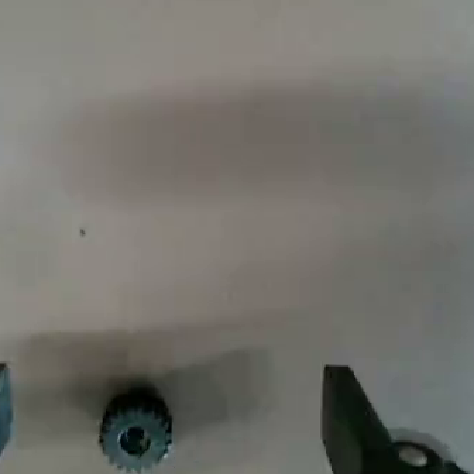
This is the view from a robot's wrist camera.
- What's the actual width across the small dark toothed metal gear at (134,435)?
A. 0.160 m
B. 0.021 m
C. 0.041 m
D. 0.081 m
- B
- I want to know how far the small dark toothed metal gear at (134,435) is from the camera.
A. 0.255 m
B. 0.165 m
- B
